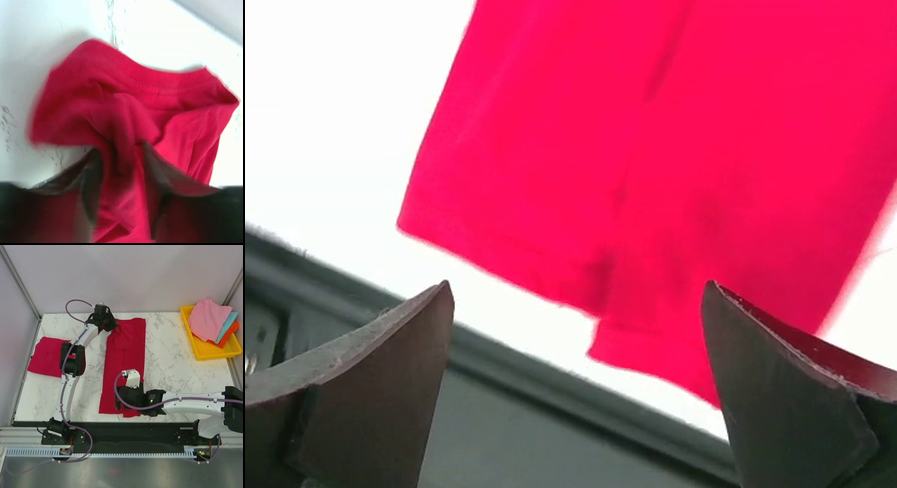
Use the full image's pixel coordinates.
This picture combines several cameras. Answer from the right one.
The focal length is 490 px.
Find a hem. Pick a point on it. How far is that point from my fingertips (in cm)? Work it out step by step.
Where the fingertips would meet: at (574, 298), depth ≈ 14.9 cm
Hem: at (581, 283), depth ≈ 24.4 cm
Forward = object depth - fingertip depth = 24.4 - 14.9 = 9.5 cm
Right of the fingertips ≈ 0.2 cm
Down from the fingertips ≈ 0.6 cm
Straight-line distance = √(forward² + right² + down²) = √(9.5² + 0.2² + 0.6²) = 9.5 cm
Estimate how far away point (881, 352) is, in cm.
21.2
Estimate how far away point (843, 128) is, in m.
0.206
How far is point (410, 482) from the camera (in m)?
0.114
